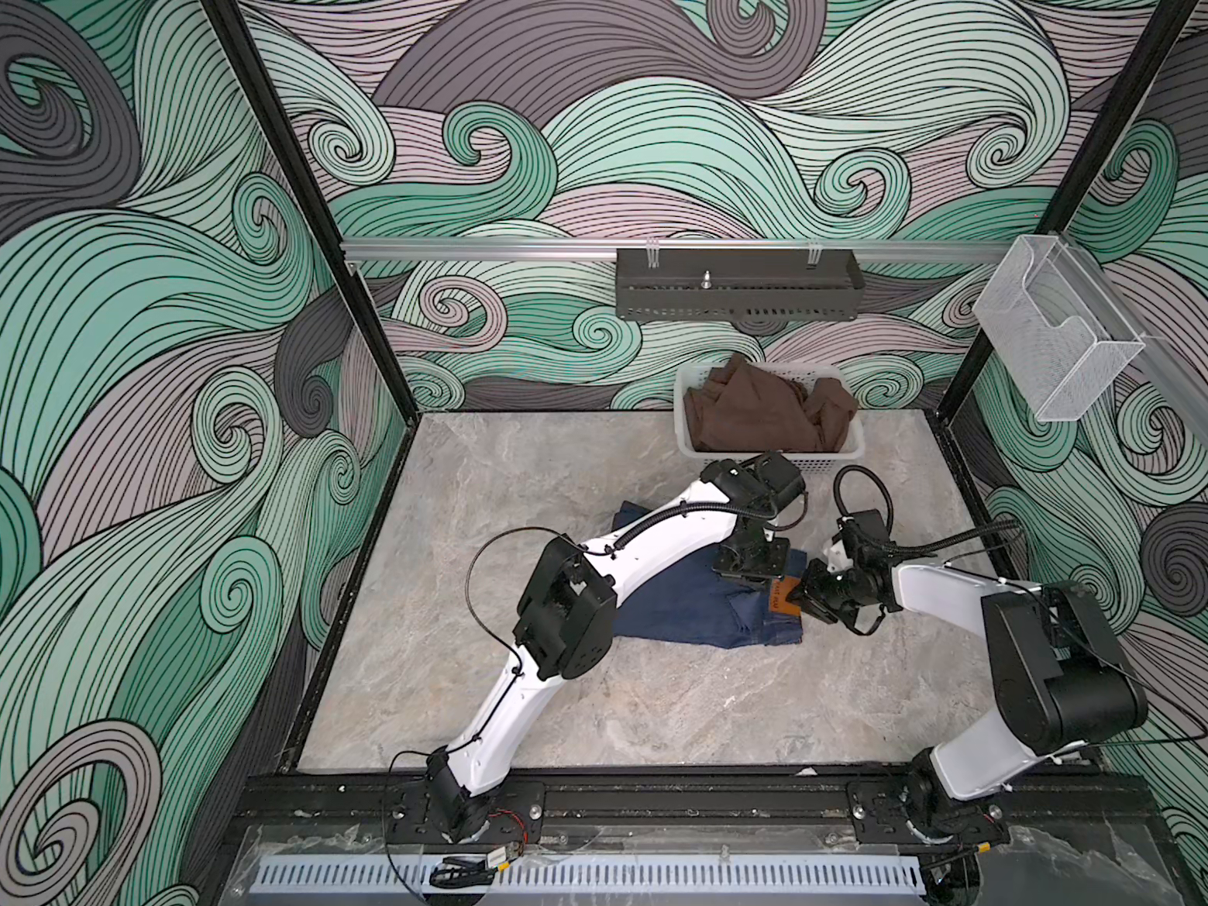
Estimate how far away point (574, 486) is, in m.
1.122
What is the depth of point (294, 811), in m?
0.755
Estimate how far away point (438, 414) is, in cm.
127.2
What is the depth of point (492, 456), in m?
1.169
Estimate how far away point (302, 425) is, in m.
0.910
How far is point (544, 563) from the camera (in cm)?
56.8
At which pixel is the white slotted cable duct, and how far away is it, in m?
(851, 874), 0.711 m
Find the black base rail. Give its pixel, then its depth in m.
(558, 808), 0.759 m
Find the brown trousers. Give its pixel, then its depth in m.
(741, 405), 1.135 m
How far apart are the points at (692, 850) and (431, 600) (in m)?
0.552
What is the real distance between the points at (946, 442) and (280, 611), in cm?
131.9
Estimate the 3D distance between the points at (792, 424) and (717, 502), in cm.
53.6
